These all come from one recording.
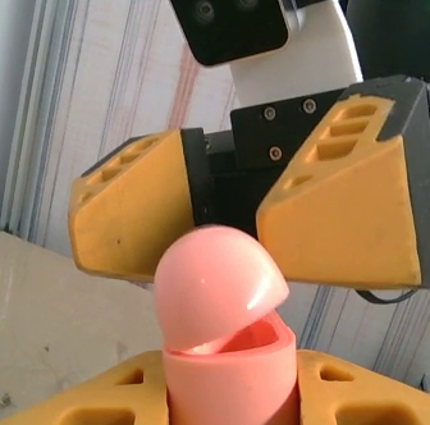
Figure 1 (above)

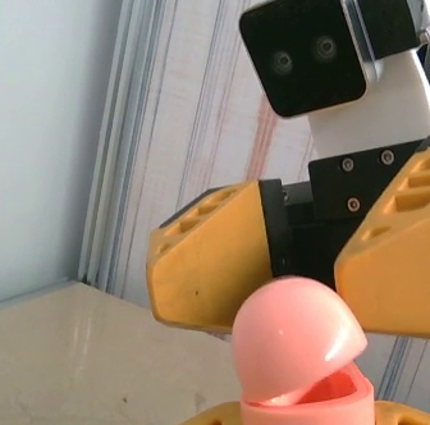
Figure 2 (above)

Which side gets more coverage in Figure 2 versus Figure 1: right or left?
Left.
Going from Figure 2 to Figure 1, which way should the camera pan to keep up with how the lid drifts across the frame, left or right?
Left.
